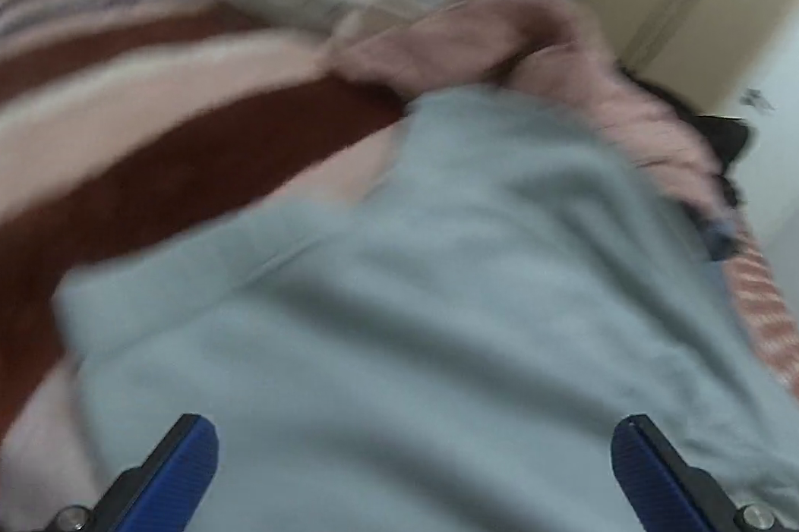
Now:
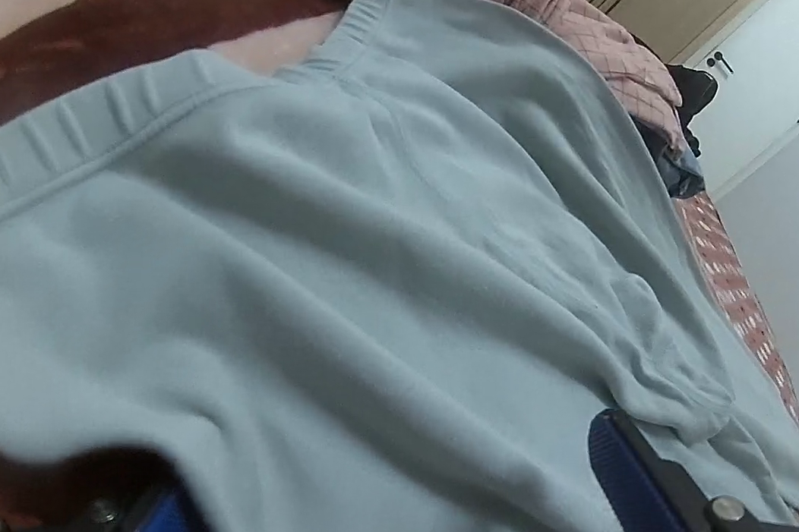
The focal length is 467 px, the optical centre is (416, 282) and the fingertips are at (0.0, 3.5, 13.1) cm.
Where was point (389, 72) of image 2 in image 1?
[453, 186]
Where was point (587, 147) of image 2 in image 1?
[631, 236]
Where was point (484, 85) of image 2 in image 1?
[535, 189]
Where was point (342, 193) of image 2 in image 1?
[422, 305]
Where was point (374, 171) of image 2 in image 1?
[447, 280]
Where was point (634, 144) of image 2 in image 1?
[672, 226]
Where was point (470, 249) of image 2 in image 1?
[533, 346]
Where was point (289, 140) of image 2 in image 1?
[378, 259]
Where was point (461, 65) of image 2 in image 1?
[514, 173]
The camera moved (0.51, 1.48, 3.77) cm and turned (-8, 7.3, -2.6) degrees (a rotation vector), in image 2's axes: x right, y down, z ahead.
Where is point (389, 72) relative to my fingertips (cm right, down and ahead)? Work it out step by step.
Same point in image 1: (453, 186)
Lens distortion: too large to triangulate
Depth ≈ 19.7 cm
Right of the camera ≈ -1.2 cm
Down from the camera ≈ -9.6 cm
From the fingertips = (right, down, depth) - fingertips = (-1.2, -9.6, 19.7) - (0.0, 3.5, 13.1) = (-1.2, -13.1, 6.6) cm
Is that point where the fingertips would close? no
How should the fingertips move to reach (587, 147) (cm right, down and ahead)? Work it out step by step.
Same point in image 1: (631, 236)
Lens distortion: too large to triangulate
Depth ≈ 28.5 cm
Right of the camera ≈ 11.3 cm
Down from the camera ≈ -8.9 cm
From the fingertips = (right, down, depth) - fingertips = (11.3, -8.9, 28.5) - (0.0, 3.5, 13.1) = (11.3, -12.4, 15.4) cm
Is that point where the fingertips would close? no
